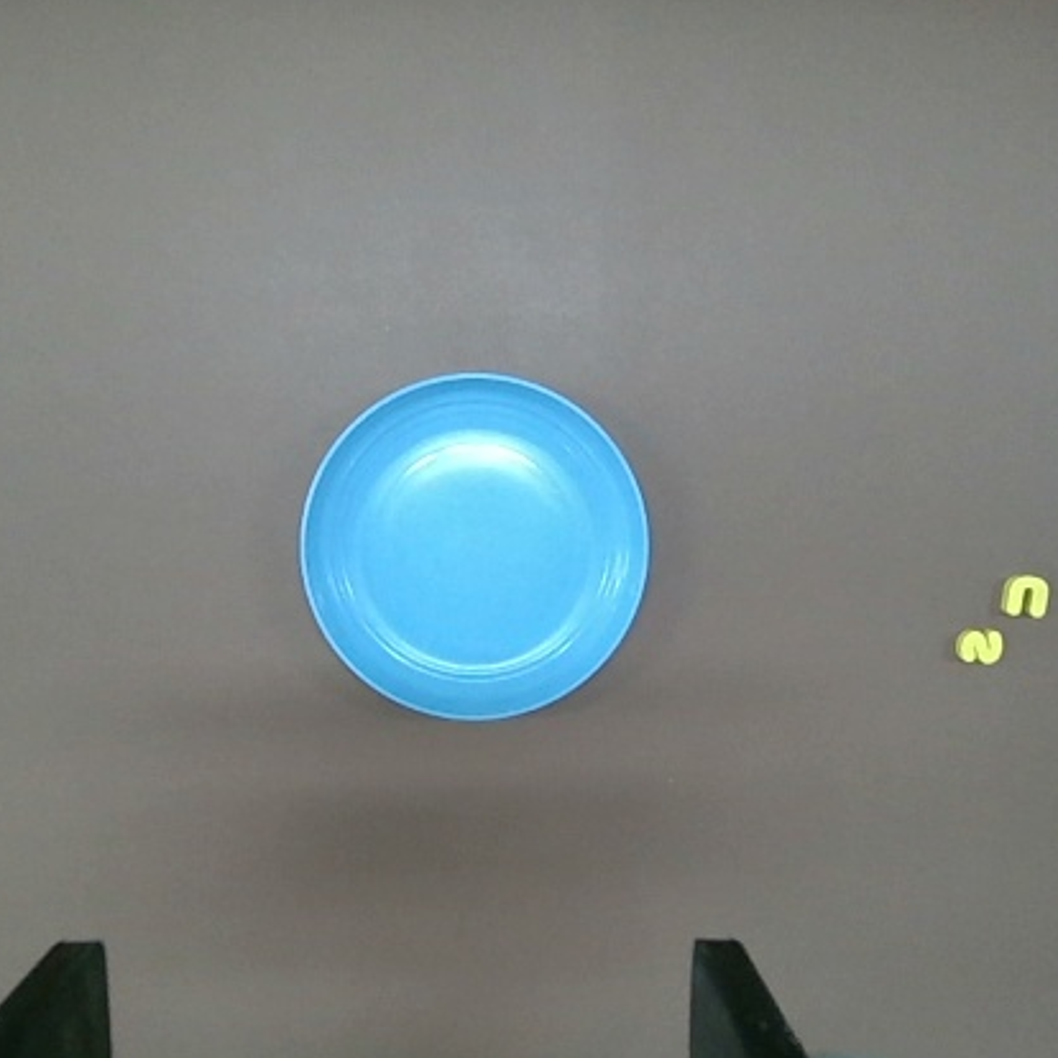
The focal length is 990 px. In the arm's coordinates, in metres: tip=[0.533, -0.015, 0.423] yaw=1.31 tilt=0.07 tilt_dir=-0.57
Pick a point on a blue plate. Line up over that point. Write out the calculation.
Blue plate: pixel (476, 545)
Spot straight below the gripper: (464, 581)
Gap right in the image: about 0.007 m
Gap up in the image: about 0.020 m
Image right, in the arm's axes = (cos(yaw), sin(yaw)) = (cos(1.31), sin(1.31)) = (0.258, 0.966)
Image up, in the arm's axes = (-sin(yaw), cos(yaw)) = (-0.966, 0.258)
Move = gap right * image right + gap up * image up = 0.007 * (0.258, 0.966) + 0.020 * (-0.966, 0.258) = (-0.018, 0.012) m
Target = tip + move = (0.533, -0.015) + (-0.018, 0.012) = (0.515, -0.003) m
Distance to move = sqrt((-0.018)^2 + 0.012^2) = 0.022 m
Lined up already (within 0.02 m)? 0.022 >= 0.02, so no
